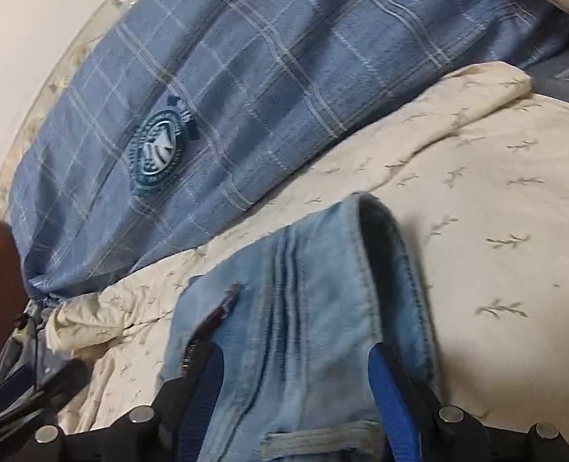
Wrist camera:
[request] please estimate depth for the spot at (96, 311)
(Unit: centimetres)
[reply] Approx. 53.7 cm.
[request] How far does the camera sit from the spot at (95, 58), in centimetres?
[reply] Approx. 49.7 cm.
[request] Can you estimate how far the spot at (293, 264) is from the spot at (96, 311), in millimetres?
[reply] Approx. 498 mm.
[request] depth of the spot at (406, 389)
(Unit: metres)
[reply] Approx. 0.085 m.
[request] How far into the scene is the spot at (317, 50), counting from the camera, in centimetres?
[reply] Approx. 39.6 cm.
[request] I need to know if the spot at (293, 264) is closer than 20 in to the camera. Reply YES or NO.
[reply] YES.
